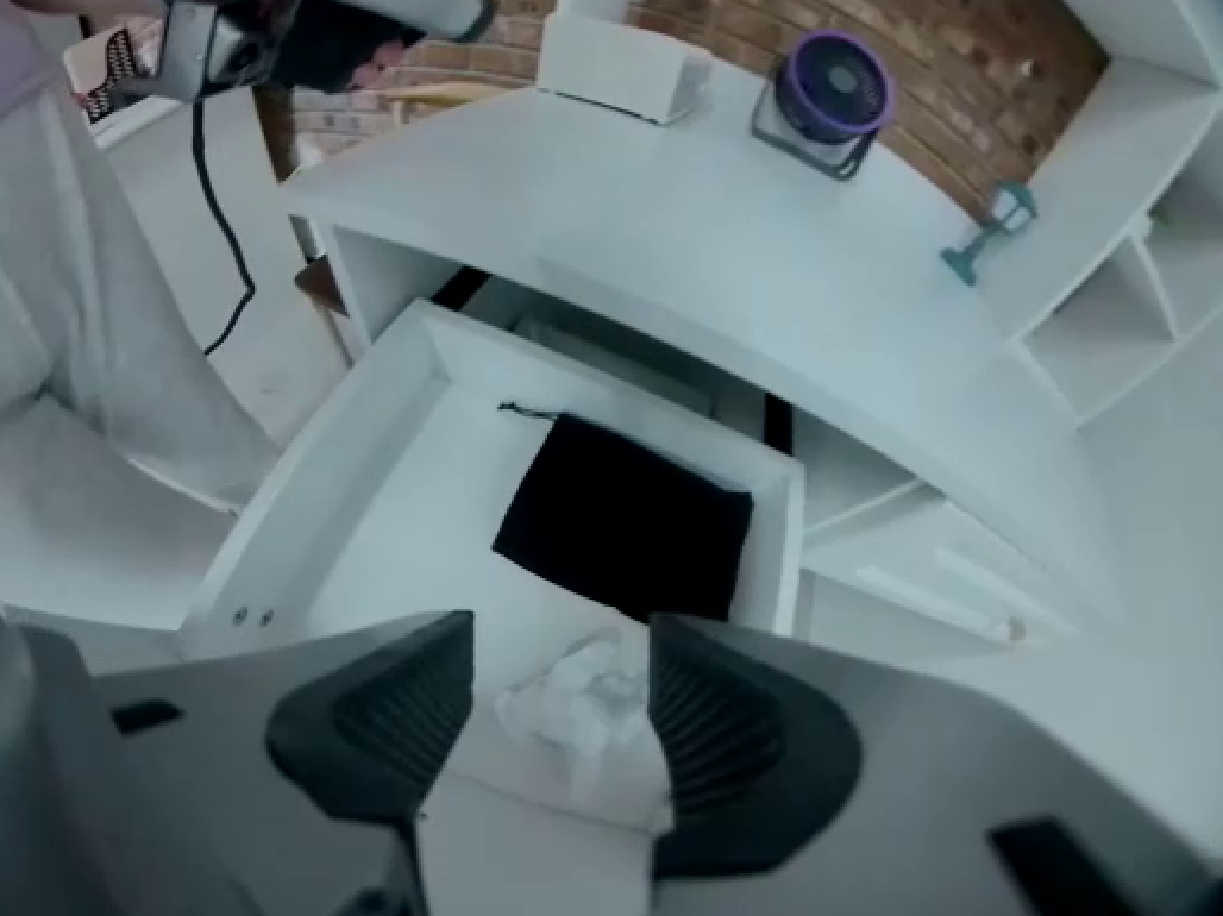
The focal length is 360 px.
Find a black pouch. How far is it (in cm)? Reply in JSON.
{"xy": [605, 519], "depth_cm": 26.8}
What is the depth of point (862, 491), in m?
0.196
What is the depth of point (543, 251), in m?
0.135
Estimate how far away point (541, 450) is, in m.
0.277
